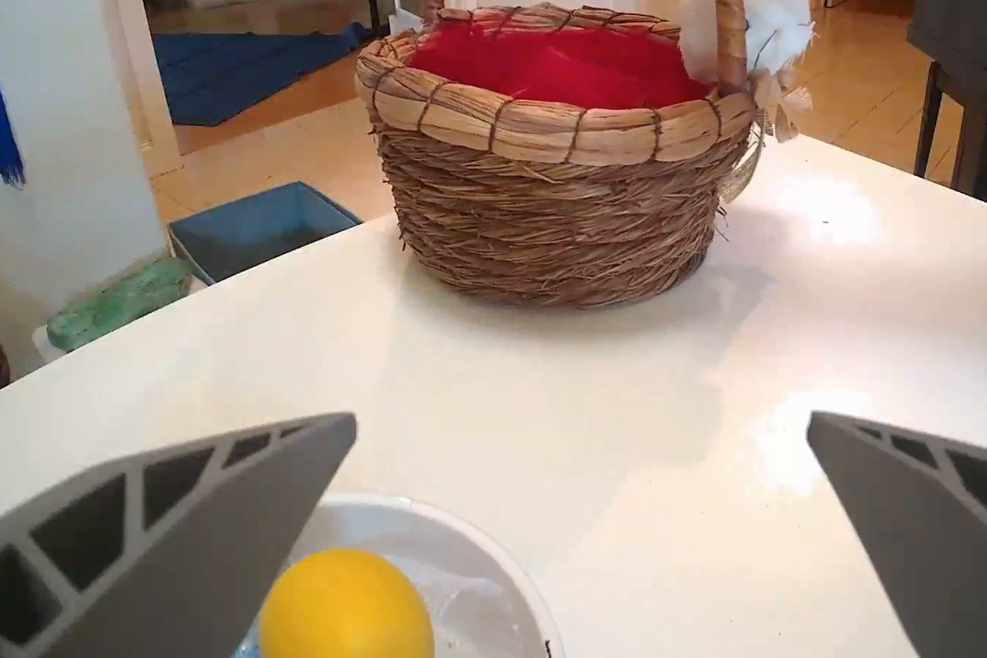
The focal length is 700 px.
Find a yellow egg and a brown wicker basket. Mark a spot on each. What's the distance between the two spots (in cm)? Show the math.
Yellow egg: pixel (347, 635), depth ≈ 15.0 cm
Brown wicker basket: pixel (532, 204), depth ≈ 33.1 cm
Gap in the image plane ≈ 10.9 cm
Depth gap = 33.1 - 15.0 = 18.1 cm
Straight-line distance = √(gap in the image plane² + depth gap²) = √(10.9² + 18.1²) = 21.1 cm
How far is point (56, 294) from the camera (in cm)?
124.6
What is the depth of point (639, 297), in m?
0.394
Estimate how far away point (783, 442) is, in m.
0.305
